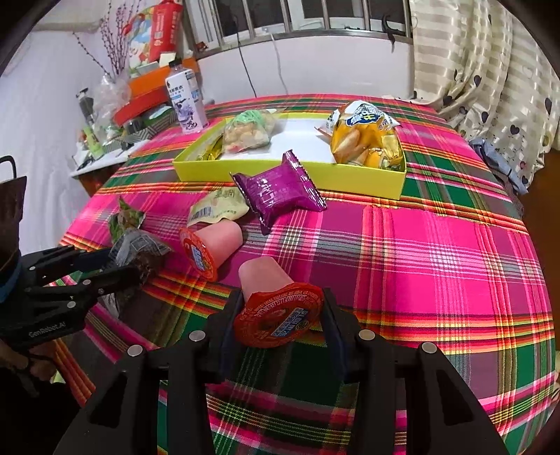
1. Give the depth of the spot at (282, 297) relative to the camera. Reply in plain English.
The camera is separated from the spot at (282, 297) by 8.9 cm.
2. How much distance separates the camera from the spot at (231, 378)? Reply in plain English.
Measured from the camera, the spot at (231, 378) is 11.4 cm away.
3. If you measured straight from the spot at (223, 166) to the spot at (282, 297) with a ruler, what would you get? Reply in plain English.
The vector from the spot at (223, 166) to the spot at (282, 297) has a length of 18.7 cm.
